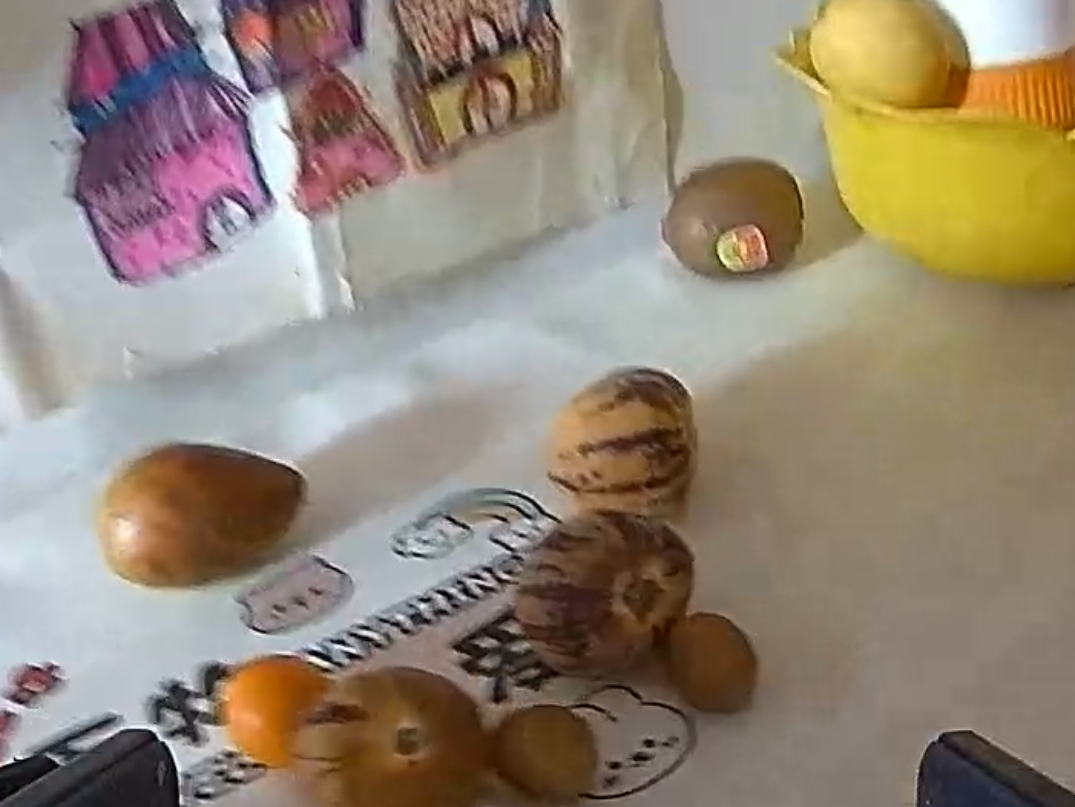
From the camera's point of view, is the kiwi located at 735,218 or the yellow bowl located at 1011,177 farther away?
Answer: kiwi
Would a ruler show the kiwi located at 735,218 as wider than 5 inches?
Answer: nope
